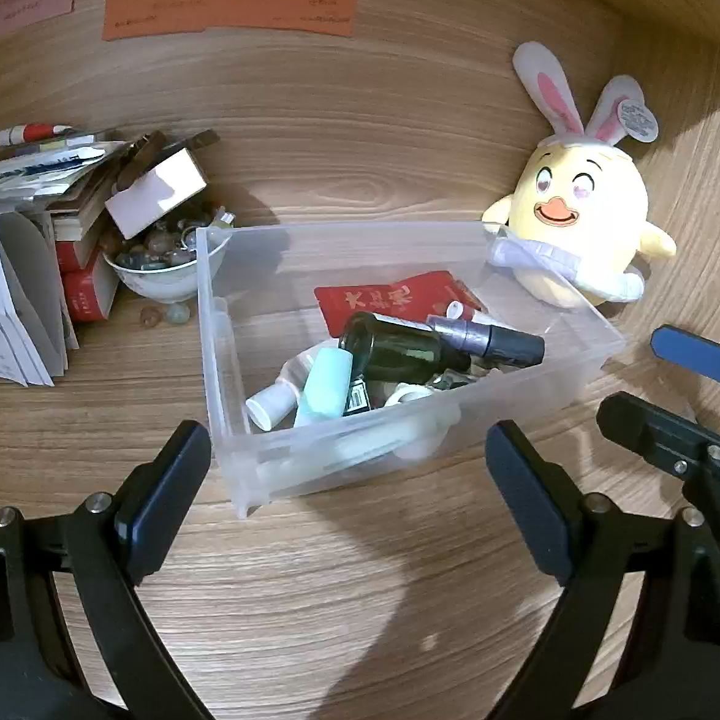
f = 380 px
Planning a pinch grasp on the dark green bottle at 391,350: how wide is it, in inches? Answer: It measures about 1.5 inches.
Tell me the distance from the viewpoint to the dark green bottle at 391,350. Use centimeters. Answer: It's 22.0 centimeters away.
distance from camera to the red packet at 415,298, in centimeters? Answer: That's 29.5 centimeters.
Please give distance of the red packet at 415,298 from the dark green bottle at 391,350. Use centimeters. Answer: Looks like 8.7 centimeters.
